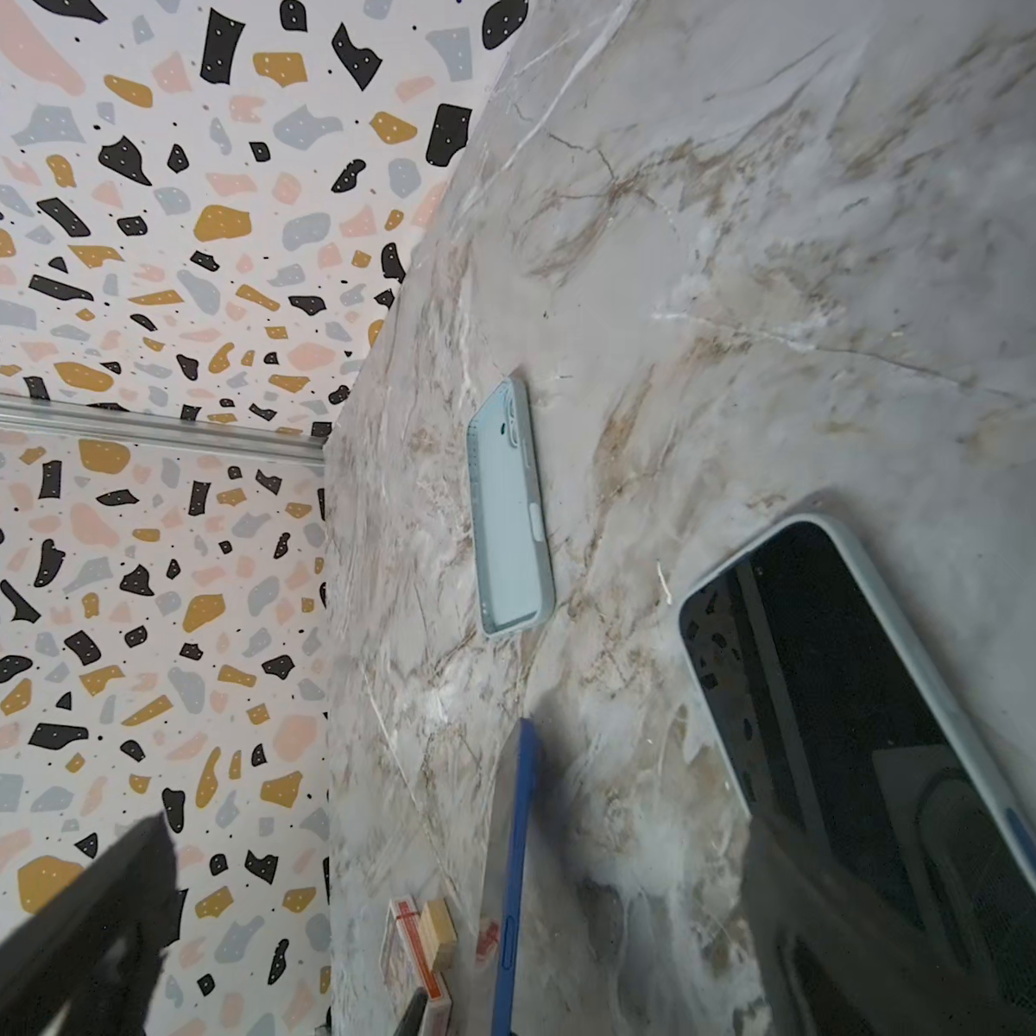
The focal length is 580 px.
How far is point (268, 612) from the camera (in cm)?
84.7
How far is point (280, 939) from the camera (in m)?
0.714
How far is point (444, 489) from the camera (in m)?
0.477
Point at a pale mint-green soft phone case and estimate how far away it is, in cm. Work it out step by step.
Location: (509, 530)
Endpoints: (498, 386), (519, 629)
Apparent span = √((519 − 498)² + (629 − 386)²) = 244 px
Real span ≈ 15.2 cm
Distance = focal length × real span ÷ apparent span = 580 × 15.2 ÷ 244 = 36.1 cm
